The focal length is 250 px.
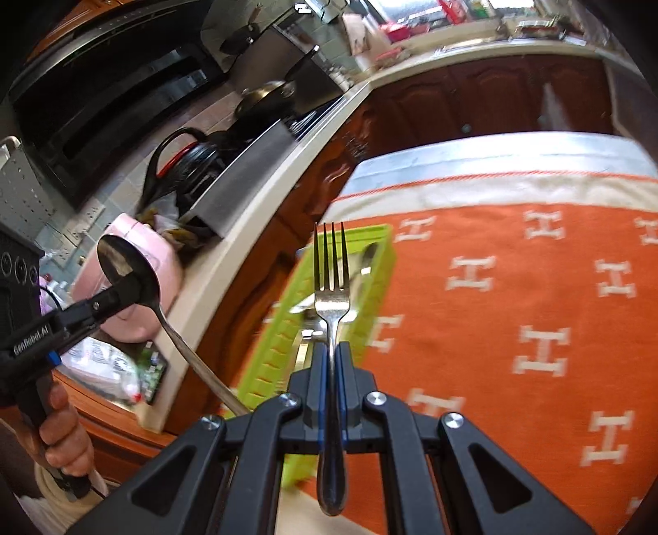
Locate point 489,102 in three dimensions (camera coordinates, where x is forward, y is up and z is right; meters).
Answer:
(0.653, 0.721, 0.635)

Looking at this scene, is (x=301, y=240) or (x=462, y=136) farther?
(x=462, y=136)

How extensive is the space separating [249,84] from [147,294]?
1.207 metres

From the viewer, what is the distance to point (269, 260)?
0.499m

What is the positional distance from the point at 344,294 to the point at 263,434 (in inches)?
4.14

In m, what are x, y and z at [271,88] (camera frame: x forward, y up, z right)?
(0.626, 0.639, -0.193)

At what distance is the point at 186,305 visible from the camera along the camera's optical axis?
1.245 feet

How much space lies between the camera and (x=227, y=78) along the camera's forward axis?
2.755 ft

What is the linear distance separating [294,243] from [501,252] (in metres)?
0.423

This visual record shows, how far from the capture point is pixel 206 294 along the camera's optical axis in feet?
1.228

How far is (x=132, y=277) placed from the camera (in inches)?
5.58

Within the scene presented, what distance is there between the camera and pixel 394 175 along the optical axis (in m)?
0.431

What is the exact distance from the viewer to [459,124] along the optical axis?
80.7 cm

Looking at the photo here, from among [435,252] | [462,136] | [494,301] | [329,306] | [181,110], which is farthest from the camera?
[462,136]

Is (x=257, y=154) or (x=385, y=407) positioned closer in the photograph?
(x=385, y=407)

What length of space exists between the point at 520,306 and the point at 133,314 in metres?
0.556

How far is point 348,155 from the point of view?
0.706 meters
